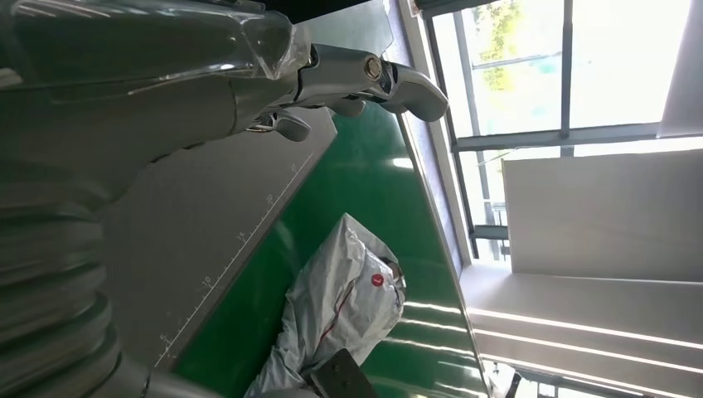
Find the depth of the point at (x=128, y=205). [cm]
22.4 centimetres.
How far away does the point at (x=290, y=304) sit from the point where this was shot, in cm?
37.4 centimetres.
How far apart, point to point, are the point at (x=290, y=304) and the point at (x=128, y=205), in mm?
200 millimetres.
